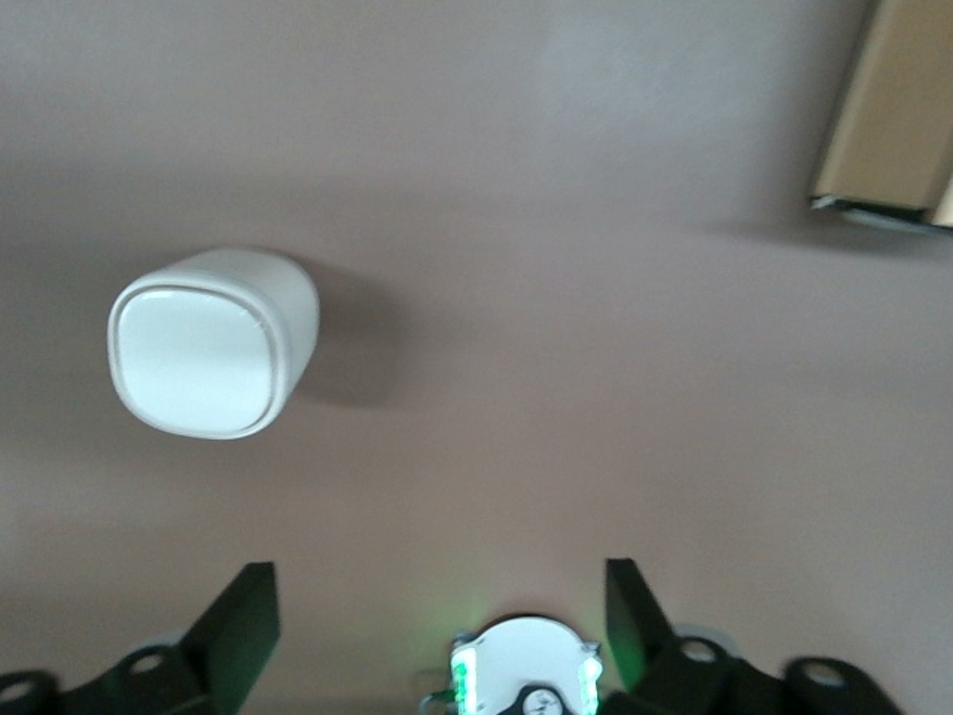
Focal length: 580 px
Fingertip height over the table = 41.3 cm
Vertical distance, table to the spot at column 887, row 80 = 4.2 cm
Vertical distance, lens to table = 53.5 cm
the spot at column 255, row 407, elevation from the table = 13.8 cm
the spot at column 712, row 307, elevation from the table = 0.0 cm
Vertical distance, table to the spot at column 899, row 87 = 5.8 cm
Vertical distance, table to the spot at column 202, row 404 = 13.8 cm
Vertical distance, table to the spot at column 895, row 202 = 10.1 cm
